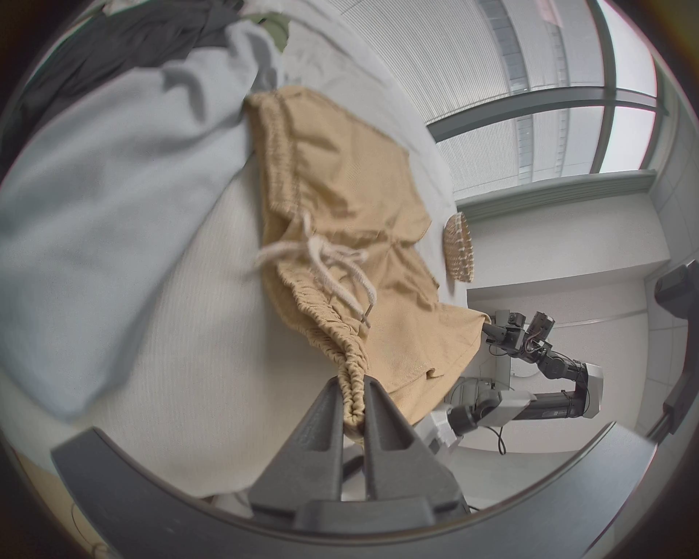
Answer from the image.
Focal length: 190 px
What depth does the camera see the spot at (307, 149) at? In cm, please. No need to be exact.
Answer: approximately 16 cm
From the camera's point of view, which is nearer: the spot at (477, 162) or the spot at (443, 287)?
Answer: the spot at (443, 287)
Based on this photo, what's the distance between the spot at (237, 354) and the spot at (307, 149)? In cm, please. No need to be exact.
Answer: approximately 19 cm
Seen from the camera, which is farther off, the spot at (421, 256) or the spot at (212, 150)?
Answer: the spot at (421, 256)
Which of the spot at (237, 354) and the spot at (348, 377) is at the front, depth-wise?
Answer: the spot at (348, 377)
